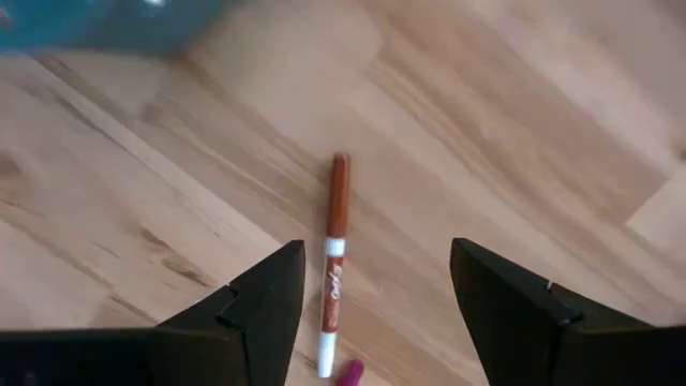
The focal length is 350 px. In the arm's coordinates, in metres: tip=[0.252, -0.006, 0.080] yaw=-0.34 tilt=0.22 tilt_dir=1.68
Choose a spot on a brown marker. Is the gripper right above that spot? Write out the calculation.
Brown marker: pixel (334, 247)
Where the gripper would land: (383, 199)
Offset right in the picture ≈ -0.027 m
Offset up in the picture ≈ -0.028 m
Picture right, in the arm's axes = (cos(yaw), sin(yaw)) = (cos(-0.34), sin(-0.34)) = (0.943, -0.333)
Picture up, in the arm's axes = (-sin(yaw), cos(yaw)) = (0.333, 0.943)
Move = offset right × picture right + offset up × picture up = -0.027 × (0.943, -0.333) + (-0.028) × (0.333, 0.943) = (-0.035, -0.017) m
Target = tip + move = (0.252, -0.006) + (-0.035, -0.017) = (0.217, -0.023) m
Distance to move = √((-0.035)² + (-0.017)²) = 0.039 m
Lined up (within 0.02 m)? 0.039 ≥ 0.02, so no
